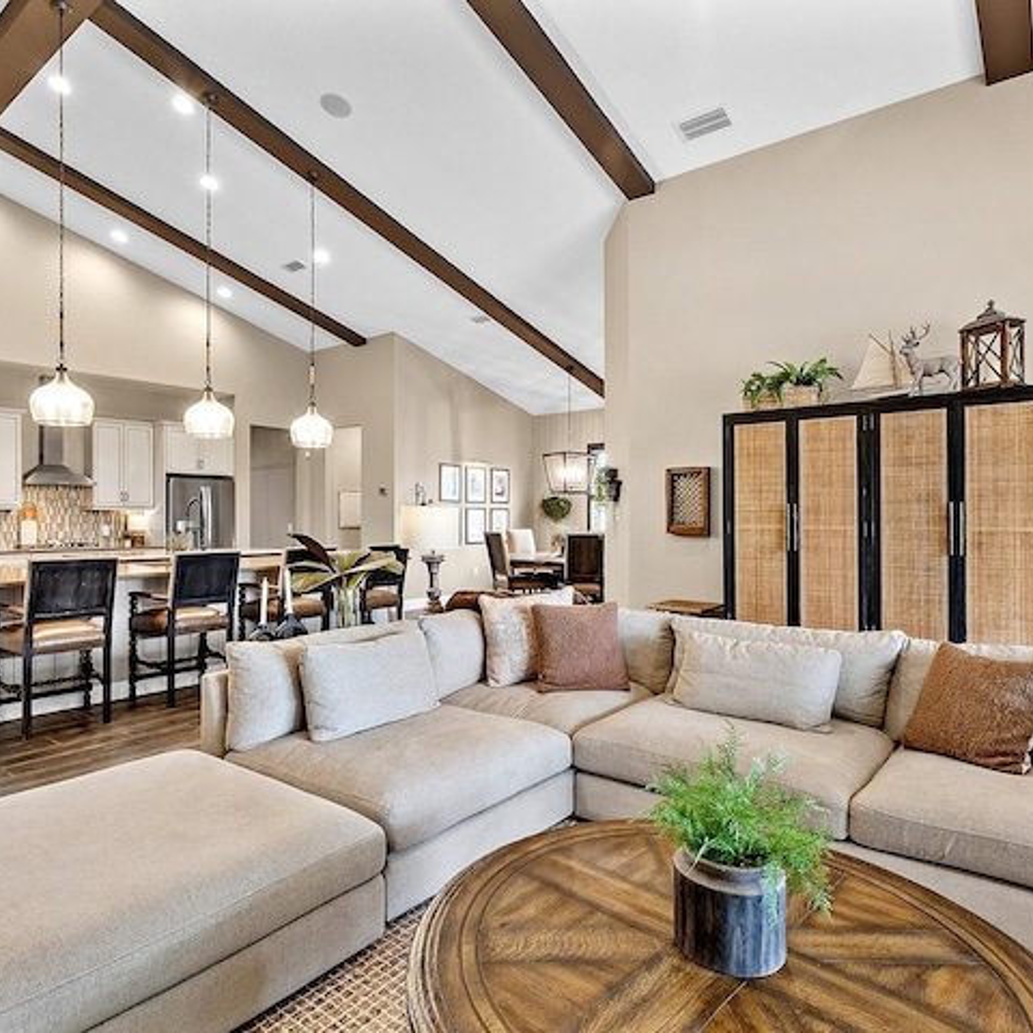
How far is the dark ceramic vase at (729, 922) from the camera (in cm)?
132.8
